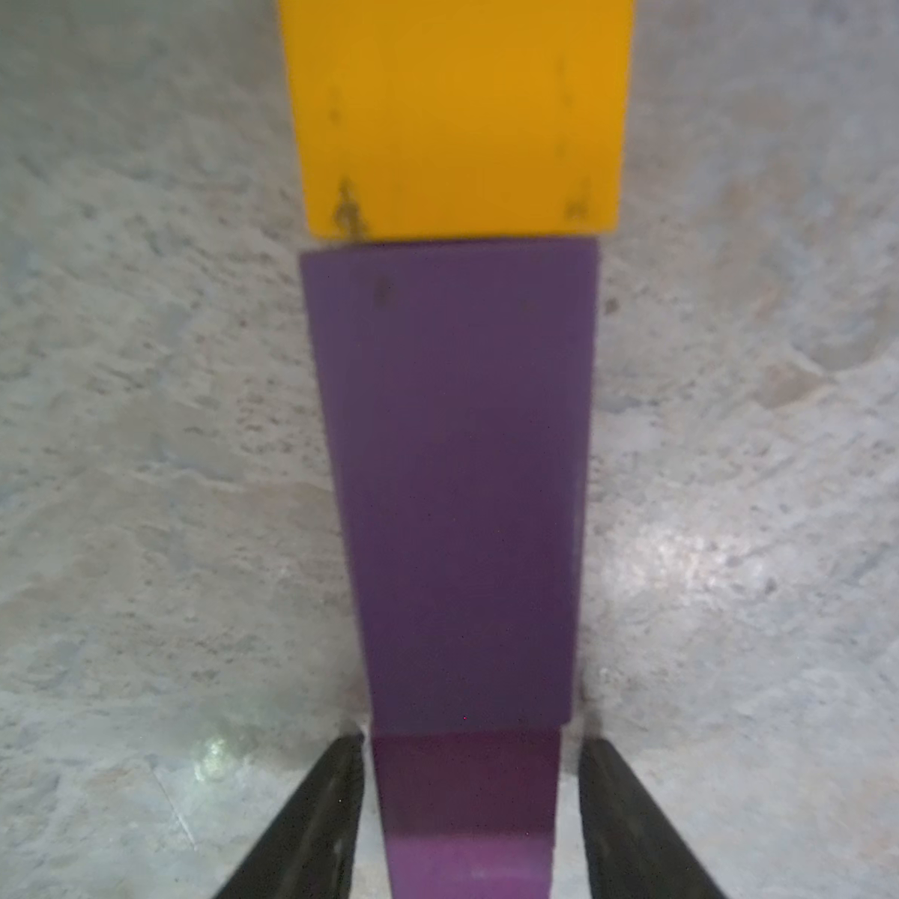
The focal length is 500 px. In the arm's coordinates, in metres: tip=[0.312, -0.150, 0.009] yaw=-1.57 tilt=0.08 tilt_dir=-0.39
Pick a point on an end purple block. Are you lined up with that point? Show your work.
End purple block: pixel (468, 808)
Spot straight below the gripper: (474, 757)
Error right in the image ≈ -0.001 m
Error up in the image ≈ 0.007 m, ignoring height (the point only appears below the landing spot because of the viewpoint)
Image right, in the arm's axes = (cos(yaw), sin(yaw)) = (cos(-1.57), sin(-1.57)) = (0.001, -1.000)
Image up, in the arm's axes = (-sin(yaw), cos(yaw)) = (1.000, 0.001)
Move = error right × image right + error up × image up = -0.001 × (0.001, -1.000) + 0.007 × (1.000, 0.001) = (0.007, 0.001) m
New position = tip + move = (0.312, -0.150) + (0.007, 0.001) = (0.319, -0.149) m
Distance to move = √(0.007² + 0.001²) = 0.007 m
Lined up (within 0.02 m)? 0.007 < 0.02, so yes
